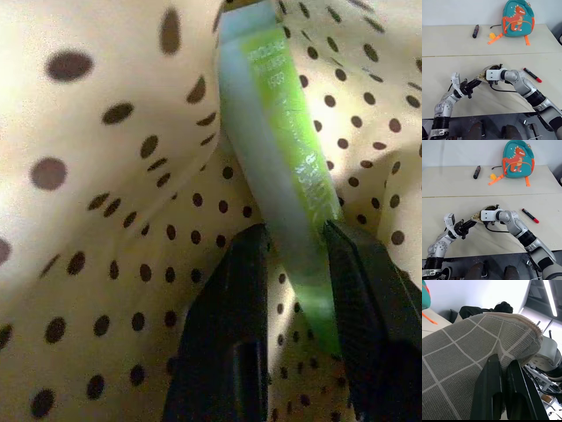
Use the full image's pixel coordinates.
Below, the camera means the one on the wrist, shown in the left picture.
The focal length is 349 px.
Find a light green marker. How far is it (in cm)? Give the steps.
Location: (283, 149)
Edge pixels: (251, 193), (327, 169)
Span in pixels = sqrt((327 - 251)^2 + (193 - 169)^2) = 80 px
True span: about 2.3 cm
Distance from the camera = focal length * true span / span in pixels = 349 * 2.3 / 80 = 10.0 cm
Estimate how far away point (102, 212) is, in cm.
6.7
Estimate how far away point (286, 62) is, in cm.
9.1
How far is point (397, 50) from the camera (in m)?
0.07
